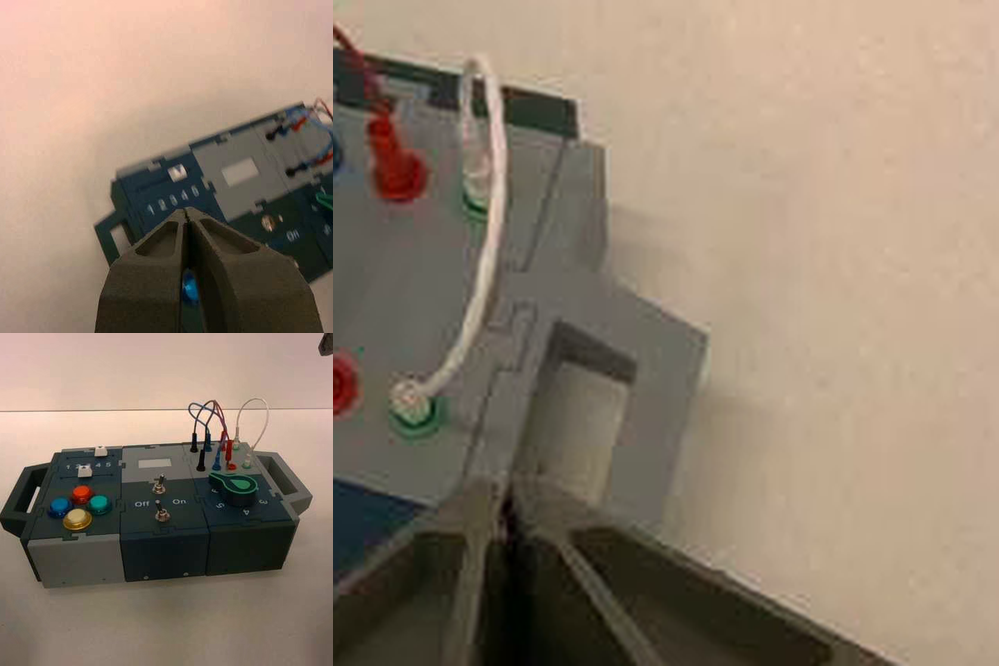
Operator: closest to cam between point <787, 397> and point <365, 81>?
Robot: point <365, 81>
Operator: Which would the camera see as farther away: point <349, 255> or point <777, 512>?
Robot: point <777, 512>
Operator: Please compute the straight-line distance between point <448, 211> and point <349, 255>. (Unit: mm) Just the number.
Robot: 28
Operator: Taking depth into account, what's the distance between point <777, 512> and point <787, 397> in mm? Just the number.
Robot: 35
Operator: Point <448, 211> closer than 500 millimetres to the lens? (Y/N)
Robot: Y
